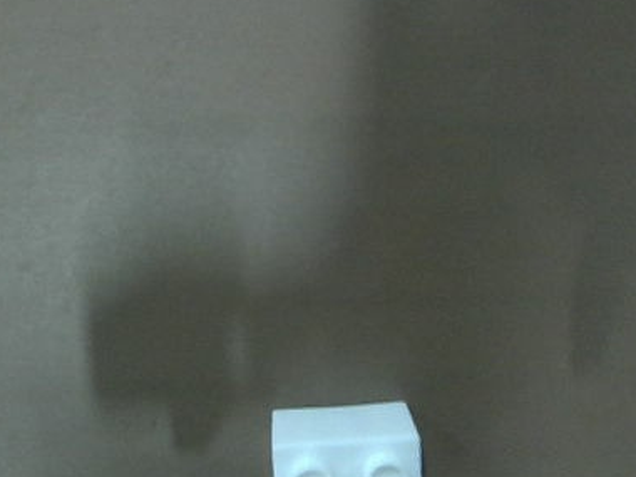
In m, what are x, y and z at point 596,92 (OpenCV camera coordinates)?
(0.063, -0.033, 0.177)

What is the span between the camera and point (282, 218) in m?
0.179

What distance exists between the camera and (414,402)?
18.9 cm

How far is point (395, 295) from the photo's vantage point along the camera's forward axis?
18.3cm

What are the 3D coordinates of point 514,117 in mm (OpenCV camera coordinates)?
(45, -27, 177)

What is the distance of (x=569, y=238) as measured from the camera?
0.599 ft

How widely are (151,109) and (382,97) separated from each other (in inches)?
2.05

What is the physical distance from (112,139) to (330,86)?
0.050m

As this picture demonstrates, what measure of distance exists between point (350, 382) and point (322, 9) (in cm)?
8.7

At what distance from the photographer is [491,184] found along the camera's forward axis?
179 millimetres

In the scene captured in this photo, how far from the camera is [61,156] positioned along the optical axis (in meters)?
0.175

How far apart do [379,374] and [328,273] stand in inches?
1.09

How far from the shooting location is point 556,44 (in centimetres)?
17.4

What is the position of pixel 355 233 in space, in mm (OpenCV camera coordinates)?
(9, -1, 180)

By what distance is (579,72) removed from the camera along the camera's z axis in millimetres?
176

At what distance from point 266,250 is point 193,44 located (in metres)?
0.049

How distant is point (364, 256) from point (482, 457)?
5.9 cm

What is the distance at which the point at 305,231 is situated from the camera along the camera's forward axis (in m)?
0.180
